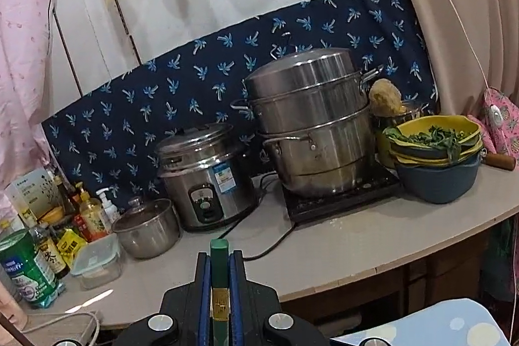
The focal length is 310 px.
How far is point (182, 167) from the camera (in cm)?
79.3
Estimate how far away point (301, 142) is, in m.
0.643
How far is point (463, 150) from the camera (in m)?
0.473
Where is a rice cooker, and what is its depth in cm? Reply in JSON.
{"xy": [208, 186], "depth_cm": 79.0}
